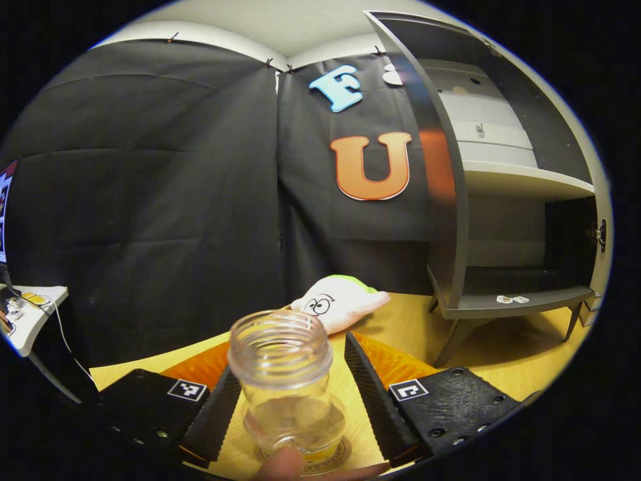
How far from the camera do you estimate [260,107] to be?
0.748m

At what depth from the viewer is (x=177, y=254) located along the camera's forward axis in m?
0.591

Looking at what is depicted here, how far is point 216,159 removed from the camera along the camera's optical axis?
65.2 centimetres

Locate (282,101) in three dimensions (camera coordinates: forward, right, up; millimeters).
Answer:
(831, -170, 777)

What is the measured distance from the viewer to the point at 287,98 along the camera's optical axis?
829 millimetres

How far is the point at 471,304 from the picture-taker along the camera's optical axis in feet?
0.750

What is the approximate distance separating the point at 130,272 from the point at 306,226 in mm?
678

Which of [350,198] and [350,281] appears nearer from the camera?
[350,281]

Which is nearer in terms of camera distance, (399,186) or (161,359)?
(161,359)

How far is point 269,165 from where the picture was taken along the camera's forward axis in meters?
0.816

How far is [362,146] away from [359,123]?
131mm

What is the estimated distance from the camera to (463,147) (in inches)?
15.25

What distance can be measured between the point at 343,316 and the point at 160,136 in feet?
2.676

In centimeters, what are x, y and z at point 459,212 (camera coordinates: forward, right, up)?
(19.5, 15.1, 3.4)

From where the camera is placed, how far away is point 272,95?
2.570 feet

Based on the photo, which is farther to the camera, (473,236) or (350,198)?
(350,198)

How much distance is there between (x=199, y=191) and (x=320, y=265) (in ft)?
1.783
